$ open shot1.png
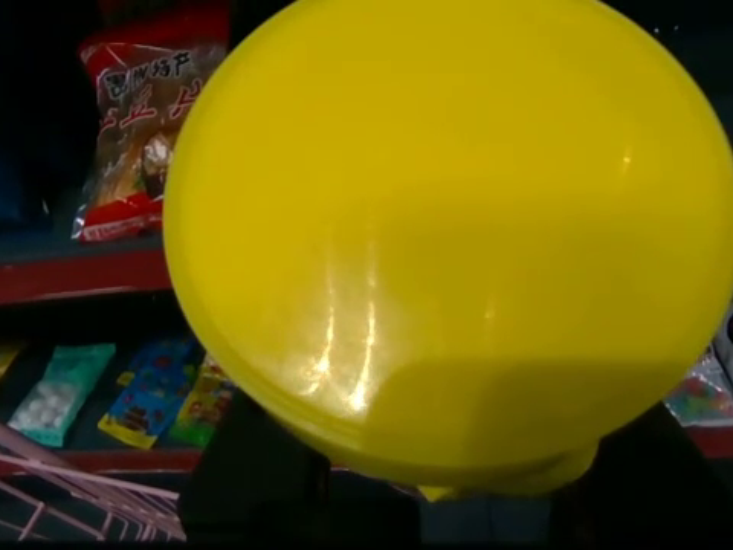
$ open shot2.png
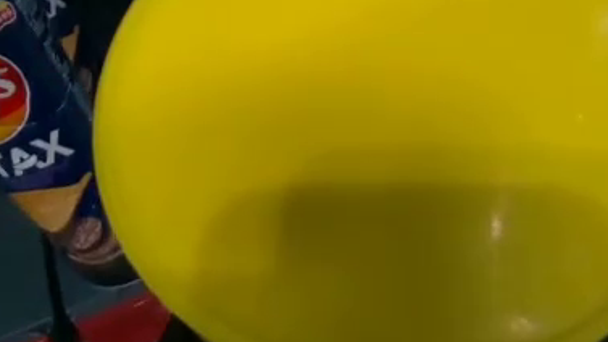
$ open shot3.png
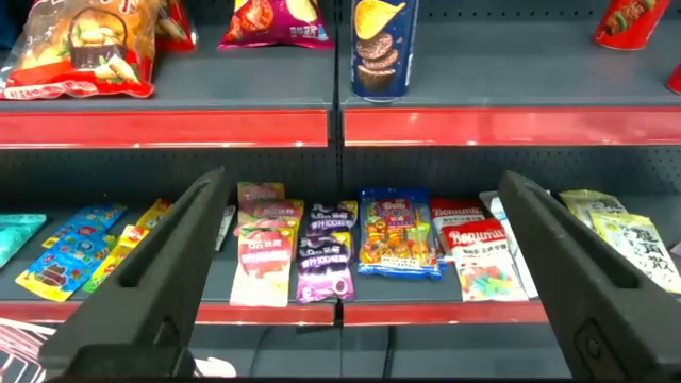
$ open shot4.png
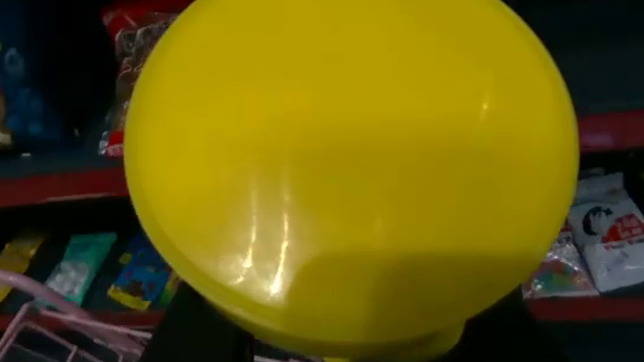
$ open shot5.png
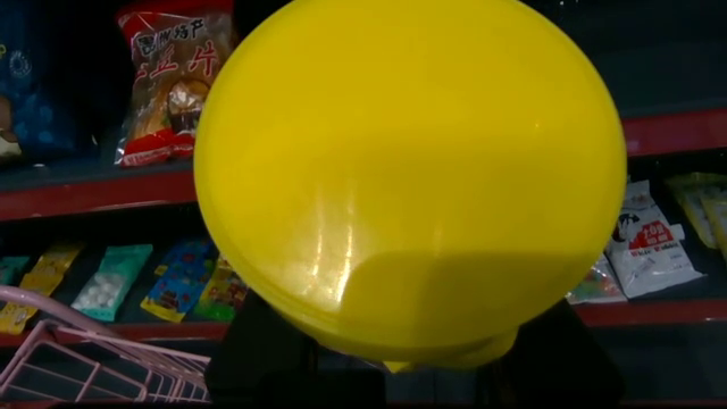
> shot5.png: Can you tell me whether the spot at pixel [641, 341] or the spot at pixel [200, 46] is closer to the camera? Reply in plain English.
For the spot at pixel [641, 341] versus the spot at pixel [200, 46], closer to the camera is the spot at pixel [200, 46].
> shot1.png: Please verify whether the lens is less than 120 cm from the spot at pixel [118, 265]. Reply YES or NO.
YES
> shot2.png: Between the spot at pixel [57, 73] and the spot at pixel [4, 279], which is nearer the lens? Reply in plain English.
Weighing the spot at pixel [4, 279] against the spot at pixel [57, 73] for camera distance, the nearer is the spot at pixel [57, 73].
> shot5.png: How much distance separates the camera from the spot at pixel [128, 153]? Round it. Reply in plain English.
Relative to the camera, the spot at pixel [128, 153] sits at a depth of 50 cm.
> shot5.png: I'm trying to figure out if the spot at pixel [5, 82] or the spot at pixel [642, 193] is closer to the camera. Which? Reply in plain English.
Comparing how far the spot at pixel [5, 82] and the spot at pixel [642, 193] are from the camera, the nearer is the spot at pixel [5, 82].
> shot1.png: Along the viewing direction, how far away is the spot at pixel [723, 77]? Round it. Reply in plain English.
The picture puts the spot at pixel [723, 77] at a depth of 50 cm.
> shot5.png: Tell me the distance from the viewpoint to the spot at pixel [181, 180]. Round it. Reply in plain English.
The camera is separated from the spot at pixel [181, 180] by 48 cm.
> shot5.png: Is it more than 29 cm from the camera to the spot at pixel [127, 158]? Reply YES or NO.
YES
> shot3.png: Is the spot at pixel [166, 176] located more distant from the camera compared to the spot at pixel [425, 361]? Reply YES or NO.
NO
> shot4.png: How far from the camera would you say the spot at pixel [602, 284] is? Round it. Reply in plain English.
The range from the camera to the spot at pixel [602, 284] is 71 cm.
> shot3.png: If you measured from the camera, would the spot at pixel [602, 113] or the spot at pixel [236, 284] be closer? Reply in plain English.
Out of the spot at pixel [602, 113] and the spot at pixel [236, 284], closest to the camera is the spot at pixel [602, 113].
